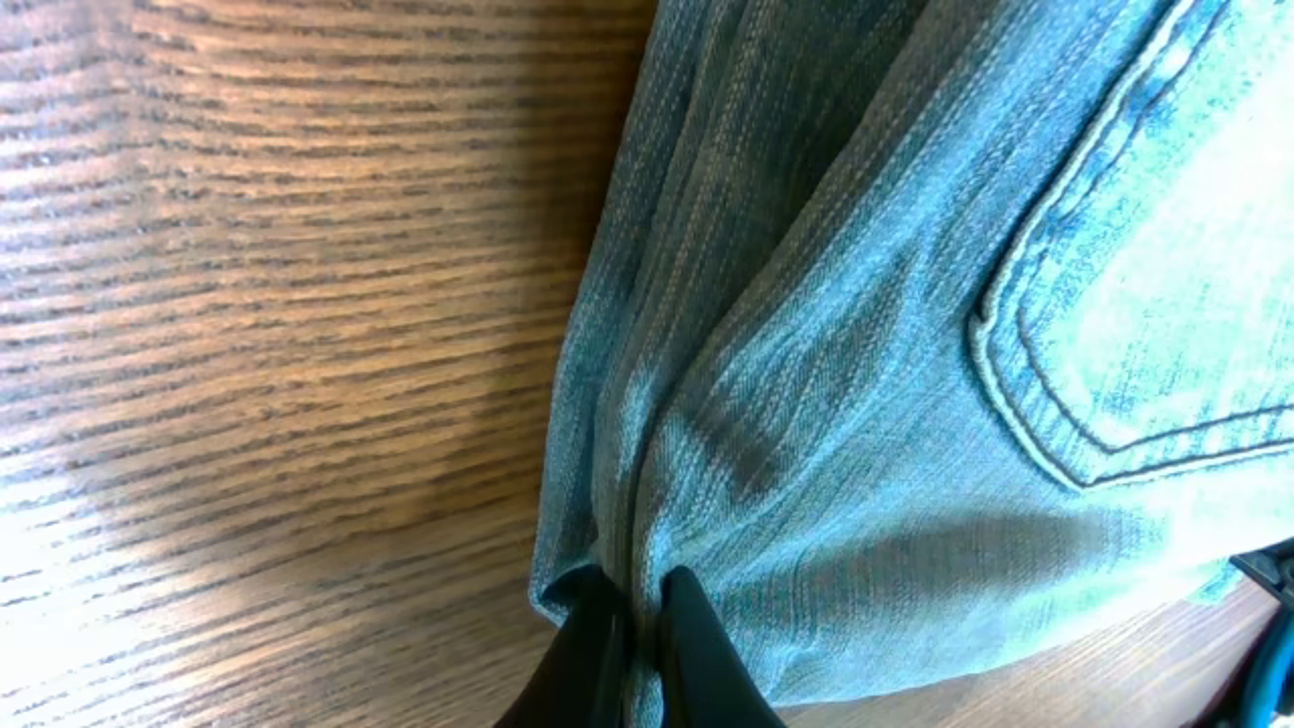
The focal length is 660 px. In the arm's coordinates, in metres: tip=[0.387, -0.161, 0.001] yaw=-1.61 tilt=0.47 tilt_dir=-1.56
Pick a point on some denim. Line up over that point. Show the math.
Denim: at (922, 393)
Spot straight below the gripper: (603, 541)
Gap right in the picture ≈ 0.054 m
Gap up in the picture ≈ 0.019 m
Picture right, in the arm's axes = (cos(yaw), sin(yaw)) = (cos(-1.61), sin(-1.61)) = (-0.039, -0.999)
Picture up, in the arm's axes = (-sin(yaw), cos(yaw)) = (0.999, -0.039)
Move = gap right · picture right + gap up · picture up = 0.054 · (-0.039, -0.999) + 0.019 · (0.999, -0.039) = (0.017, -0.055) m
Target = tip + move = (0.387, -0.161) + (0.017, -0.055) = (0.404, -0.216) m
Length of the move = √(0.017² + (-0.055)²) = 0.058 m
Already lined up (within 0.02 m)? 0.058 ≥ 0.02, so no
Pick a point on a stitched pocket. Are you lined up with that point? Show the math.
Stitched pocket: at (1135, 322)
Spot straight below the gripper: (603, 541)
Gap right in the picture ≈ 0.111 m
Gap up in the picture ≈ 0.023 m
Picture right, in the arm's axes = (cos(yaw), sin(yaw)) = (cos(-1.61), sin(-1.61)) = (-0.039, -0.999)
Picture up, in the arm's axes = (-sin(yaw), cos(yaw)) = (0.999, -0.039)
Move = gap right · picture right + gap up · picture up = 0.111 · (-0.039, -0.999) + 0.023 · (0.999, -0.039) = (0.019, -0.112) m
Target = tip + move = (0.387, -0.161) + (0.019, -0.112) = (0.406, -0.273) m
Length of the move = √(0.019² + (-0.112)²) = 0.114 m
Lined up (within 0.02 m)? 0.114 ≥ 0.02, so no
